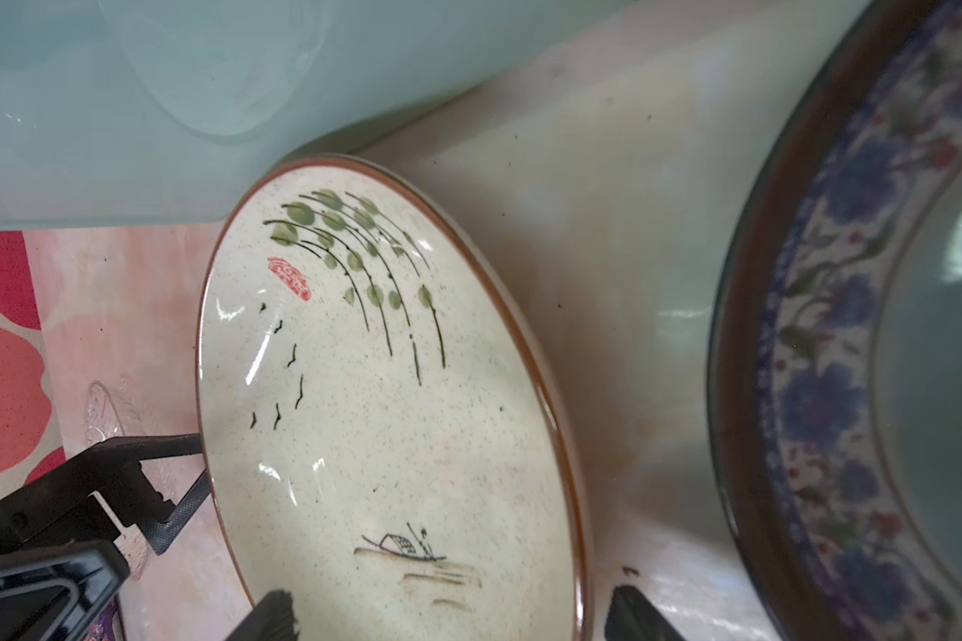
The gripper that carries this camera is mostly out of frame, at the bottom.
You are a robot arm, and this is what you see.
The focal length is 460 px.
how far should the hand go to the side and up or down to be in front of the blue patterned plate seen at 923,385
Shift it 7.8 cm right and 4.9 cm up.

